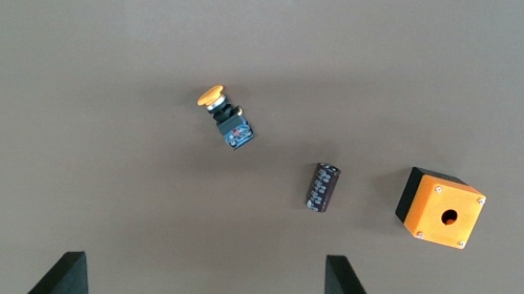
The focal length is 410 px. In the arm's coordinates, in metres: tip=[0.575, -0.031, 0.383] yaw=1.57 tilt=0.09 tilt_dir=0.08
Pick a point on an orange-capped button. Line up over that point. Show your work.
Orange-capped button: pixel (227, 118)
Where the gripper would land: (223, 107)
Error right in the image ~ 0.005 m
Error up in the image ~ -0.014 m
Image right, in the arm's axes = (cos(yaw), sin(yaw)) = (cos(1.57), sin(1.57)) = (0.001, 1.000)
Image up, in the arm's axes = (-sin(yaw), cos(yaw)) = (-1.000, 0.001)
Move = error right * image right + error up * image up = 0.005 * (0.001, 1.000) + (-0.014) * (-1.000, 0.001) = (0.014, 0.005) m
Target = tip + move = (0.575, -0.031) + (0.014, 0.005) = (0.589, -0.026) m
Length of the move = sqrt(0.014**2 + 0.005**2) = 0.015 m
Lined up already (within 0.02 m)? 0.015 < 0.02, so yes
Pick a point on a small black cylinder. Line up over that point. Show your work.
Small black cylinder: pixel (322, 186)
Where the gripper would land: (223, 107)
Error right in the image ~ 0.131 m
Error up in the image ~ -0.109 m
Image right, in the arm's axes = (cos(yaw), sin(yaw)) = (cos(1.57), sin(1.57)) = (0.001, 1.000)
Image up, in the arm's axes = (-sin(yaw), cos(yaw)) = (-1.000, 0.001)
Move = error right * image right + error up * image up = 0.131 * (0.001, 1.000) + (-0.109) * (-1.000, 0.001) = (0.109, 0.131) m
Target = tip + move = (0.575, -0.031) + (0.109, 0.131) = (0.684, 0.100) m
Length of the move = sqrt(0.109**2 + 0.131**2) = 0.170 m
Lined up already (within 0.02 m)? 0.170 >= 0.02, so no
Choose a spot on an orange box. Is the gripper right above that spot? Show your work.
Orange box: pixel (441, 208)
Where the gripper would land: (223, 107)
Error right in the image ~ 0.277 m
Error up in the image ~ -0.129 m
Image right, in the arm's axes = (cos(yaw), sin(yaw)) = (cos(1.57), sin(1.57)) = (0.001, 1.000)
Image up, in the arm's axes = (-sin(yaw), cos(yaw)) = (-1.000, 0.001)
Move = error right * image right + error up * image up = 0.277 * (0.001, 1.000) + (-0.129) * (-1.000, 0.001) = (0.129, 0.277) m
Target = tip + move = (0.575, -0.031) + (0.129, 0.277) = (0.704, 0.246) m
Length of the move = sqrt(0.129**2 + 0.277**2) = 0.306 m
Lined up (within 0.02 m)? 0.306 >= 0.02, so no
